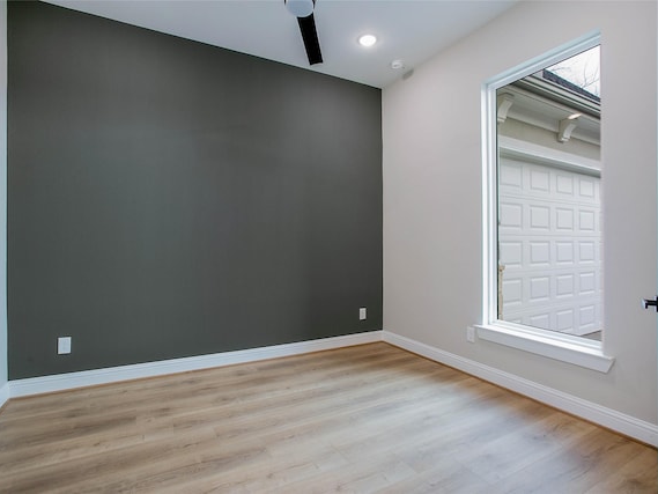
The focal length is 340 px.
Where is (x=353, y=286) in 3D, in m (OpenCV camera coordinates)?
(0.27, 0.45, 3.83)

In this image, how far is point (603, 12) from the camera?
2113 mm

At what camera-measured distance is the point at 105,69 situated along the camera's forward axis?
2.70 metres

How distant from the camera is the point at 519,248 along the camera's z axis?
3162 mm

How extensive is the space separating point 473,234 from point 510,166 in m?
0.74

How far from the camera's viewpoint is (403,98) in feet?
12.2

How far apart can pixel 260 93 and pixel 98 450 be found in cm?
310

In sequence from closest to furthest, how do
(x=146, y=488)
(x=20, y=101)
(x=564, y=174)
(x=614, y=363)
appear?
(x=146, y=488)
(x=614, y=363)
(x=20, y=101)
(x=564, y=174)

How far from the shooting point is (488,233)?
2.88 m

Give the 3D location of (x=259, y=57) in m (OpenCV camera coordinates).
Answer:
(-0.69, -1.88, 3.32)

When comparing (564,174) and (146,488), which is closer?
(146,488)

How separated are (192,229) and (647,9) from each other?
340 cm

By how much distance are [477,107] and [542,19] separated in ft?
2.26

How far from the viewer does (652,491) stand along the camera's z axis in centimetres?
156

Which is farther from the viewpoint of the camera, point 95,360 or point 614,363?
point 95,360

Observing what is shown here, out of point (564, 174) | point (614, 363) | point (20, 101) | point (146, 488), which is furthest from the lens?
point (564, 174)

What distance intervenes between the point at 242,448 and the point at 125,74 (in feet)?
9.76

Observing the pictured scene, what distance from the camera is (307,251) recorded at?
356 centimetres

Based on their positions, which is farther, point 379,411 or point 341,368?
point 341,368

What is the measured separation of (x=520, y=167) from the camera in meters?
3.11

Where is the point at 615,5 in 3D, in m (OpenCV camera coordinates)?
(1.71, -1.45, 2.06)

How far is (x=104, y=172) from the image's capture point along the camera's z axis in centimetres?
268

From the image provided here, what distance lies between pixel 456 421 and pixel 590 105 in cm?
237
